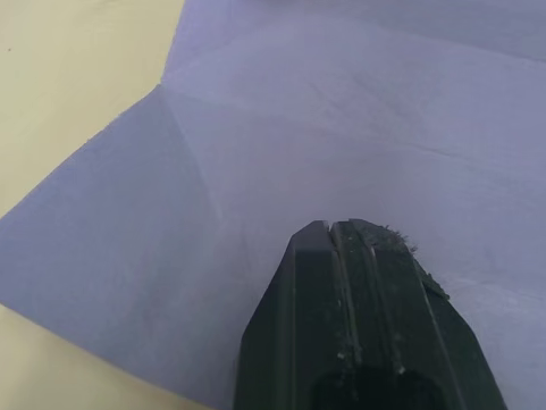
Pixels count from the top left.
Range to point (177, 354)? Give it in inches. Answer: roughly 3.3 in
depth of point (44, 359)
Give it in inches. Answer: roughly 3.4 in
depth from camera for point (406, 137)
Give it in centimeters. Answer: roughly 10.7 cm
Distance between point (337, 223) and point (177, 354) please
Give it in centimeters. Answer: roughly 3.8 cm
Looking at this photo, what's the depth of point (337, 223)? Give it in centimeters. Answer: roughly 8.0 cm
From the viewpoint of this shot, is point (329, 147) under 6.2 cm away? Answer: no
